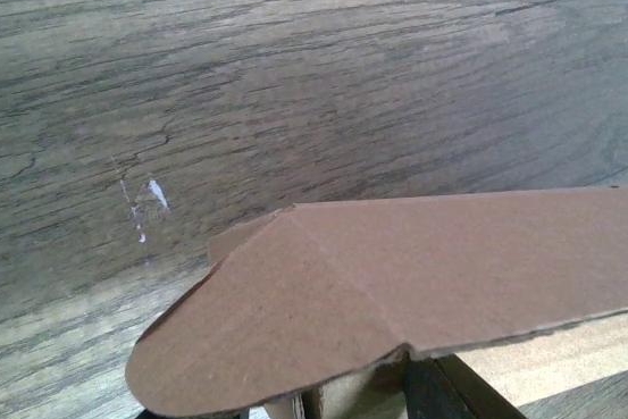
Report the horizontal and vertical correction that brings the gripper in line with the cardboard box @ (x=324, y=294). Give it in centimetres. -> left: 0.1, then up: 2.7
